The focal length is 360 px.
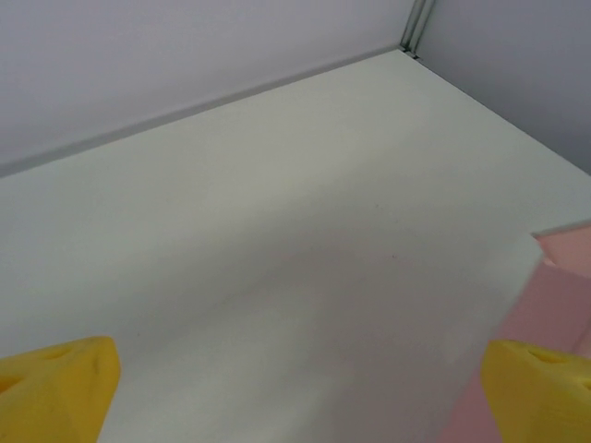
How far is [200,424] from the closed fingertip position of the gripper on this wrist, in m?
0.25

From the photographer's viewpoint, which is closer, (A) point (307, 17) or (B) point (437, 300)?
(B) point (437, 300)

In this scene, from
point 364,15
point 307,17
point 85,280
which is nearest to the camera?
point 85,280

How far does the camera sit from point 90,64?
41.6 centimetres

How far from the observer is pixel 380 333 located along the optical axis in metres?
0.36

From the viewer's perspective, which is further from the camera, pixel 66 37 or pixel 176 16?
pixel 176 16

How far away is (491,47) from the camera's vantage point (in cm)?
64.8

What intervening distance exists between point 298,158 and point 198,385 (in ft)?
1.01

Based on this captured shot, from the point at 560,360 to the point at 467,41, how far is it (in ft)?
2.47

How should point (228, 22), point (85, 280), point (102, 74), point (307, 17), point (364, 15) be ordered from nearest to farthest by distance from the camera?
1. point (85, 280)
2. point (102, 74)
3. point (228, 22)
4. point (307, 17)
5. point (364, 15)

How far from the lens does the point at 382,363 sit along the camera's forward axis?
1.126 feet

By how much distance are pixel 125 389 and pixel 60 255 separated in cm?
15.9

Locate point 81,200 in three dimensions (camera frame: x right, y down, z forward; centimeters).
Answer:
(-24.2, -2.4, 41.1)

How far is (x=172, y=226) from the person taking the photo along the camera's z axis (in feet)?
1.33

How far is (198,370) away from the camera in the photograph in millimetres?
318

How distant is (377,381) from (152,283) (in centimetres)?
23.6

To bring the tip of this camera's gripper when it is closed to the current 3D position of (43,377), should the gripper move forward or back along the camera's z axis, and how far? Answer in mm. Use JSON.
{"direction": "back", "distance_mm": 23}

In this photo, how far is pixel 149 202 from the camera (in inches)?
16.60

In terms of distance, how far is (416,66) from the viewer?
0.69 meters

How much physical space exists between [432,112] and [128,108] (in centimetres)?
47.5

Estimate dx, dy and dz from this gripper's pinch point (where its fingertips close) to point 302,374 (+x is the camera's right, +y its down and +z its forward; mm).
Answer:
(7, 104, 235)

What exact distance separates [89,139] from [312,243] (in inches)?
12.80

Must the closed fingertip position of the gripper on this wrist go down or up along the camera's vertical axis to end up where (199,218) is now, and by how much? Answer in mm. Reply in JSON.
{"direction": "up", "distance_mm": 38}

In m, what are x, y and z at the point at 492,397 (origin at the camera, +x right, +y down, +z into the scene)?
(0.049, 0.043, 0.089)

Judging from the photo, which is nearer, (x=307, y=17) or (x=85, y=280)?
(x=85, y=280)

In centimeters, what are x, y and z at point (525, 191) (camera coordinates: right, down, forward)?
(33.6, -4.3, 51.8)

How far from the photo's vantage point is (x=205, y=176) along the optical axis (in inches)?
17.96
